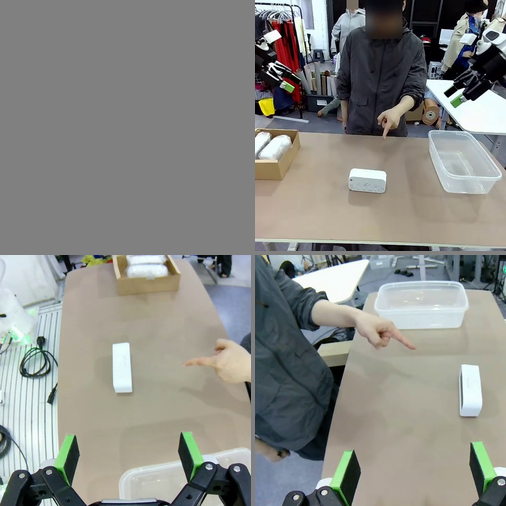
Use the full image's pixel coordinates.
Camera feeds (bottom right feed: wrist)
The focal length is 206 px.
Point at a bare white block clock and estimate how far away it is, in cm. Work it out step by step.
Location: (471, 389)
Opposite edges: (470, 364), (470, 417)
Size in pixels = 417 - 364 = 53 px
Real size ≈ 14.1 cm
Distance from the camera = focal length × real size / size in pixels = 206 × 14.1 / 53 = 54.8 cm
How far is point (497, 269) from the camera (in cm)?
200.6
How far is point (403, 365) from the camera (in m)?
0.648
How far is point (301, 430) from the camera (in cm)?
59.4
